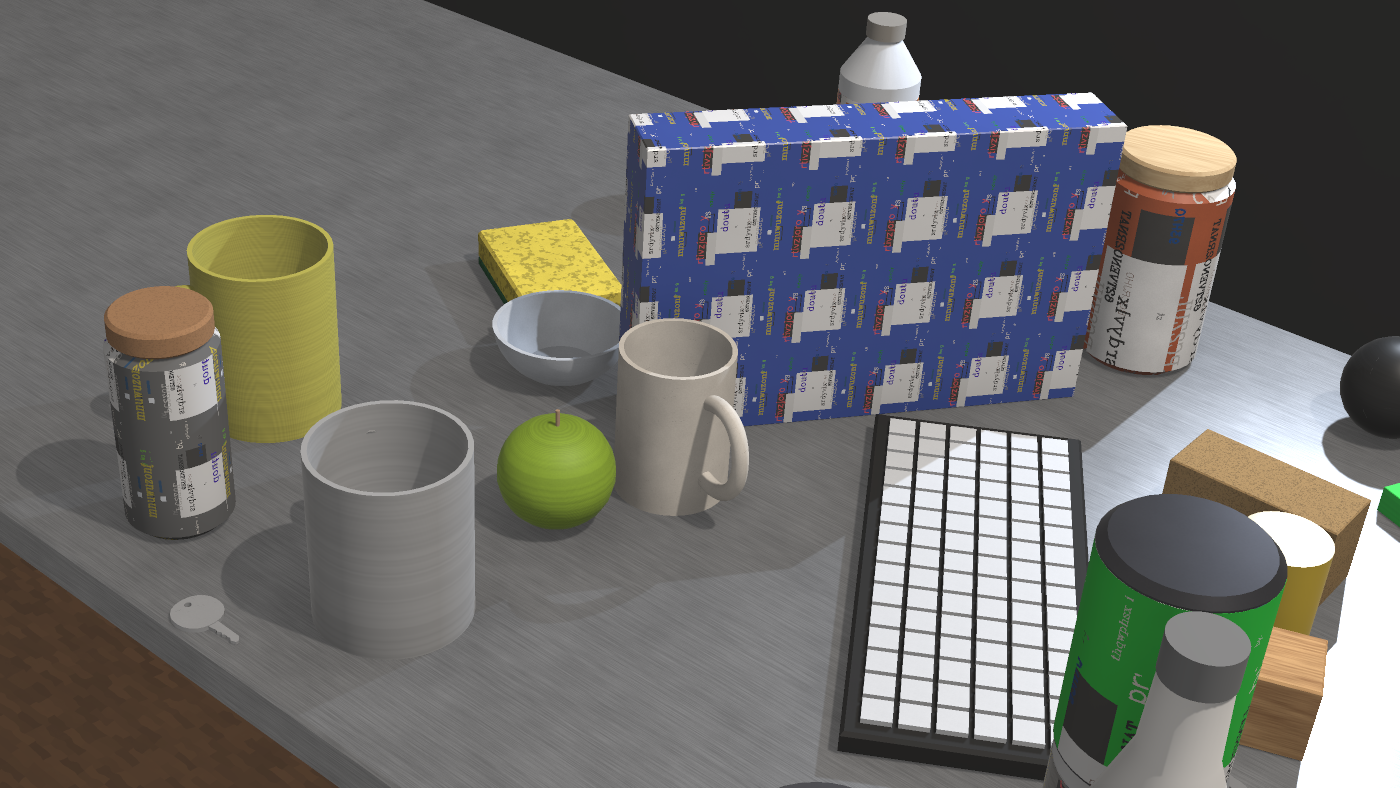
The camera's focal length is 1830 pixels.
As seen in the photo, which lies farther from the camera: the box @ (876, 246) or the mug @ (391, 542)?
It's the box.
Depth order question: does the surface at (730, 311) come after the surface at (894, 91) going away from the camera?
no
Where along the depth axis is the key @ (201, 616), counting from the camera?
It's about 971 mm away.
Checking: how far is the box @ (876, 246) from the key @ (201, 616)?
It's about 451 mm.
